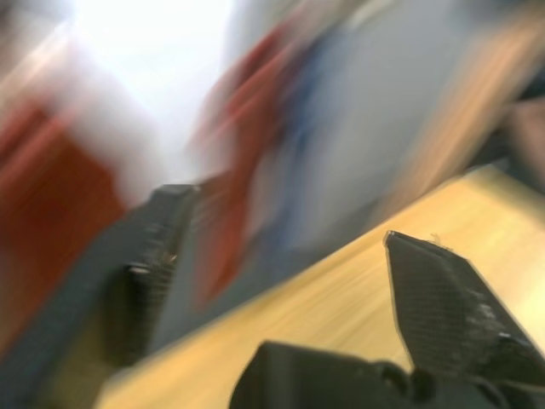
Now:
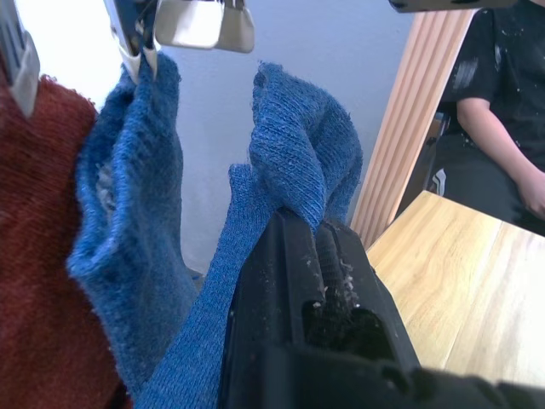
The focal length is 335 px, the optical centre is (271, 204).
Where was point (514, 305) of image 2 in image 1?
out of view
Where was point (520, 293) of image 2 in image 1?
out of view
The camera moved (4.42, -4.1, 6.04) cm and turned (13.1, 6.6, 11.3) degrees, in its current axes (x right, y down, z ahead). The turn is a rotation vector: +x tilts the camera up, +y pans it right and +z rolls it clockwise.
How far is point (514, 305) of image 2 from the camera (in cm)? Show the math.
Match in image 1: out of view, so can't triangulate
Estimated depth: about 26.7 cm
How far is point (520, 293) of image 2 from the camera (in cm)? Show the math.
Match in image 1: out of view, so can't triangulate
Estimated depth: about 27.7 cm
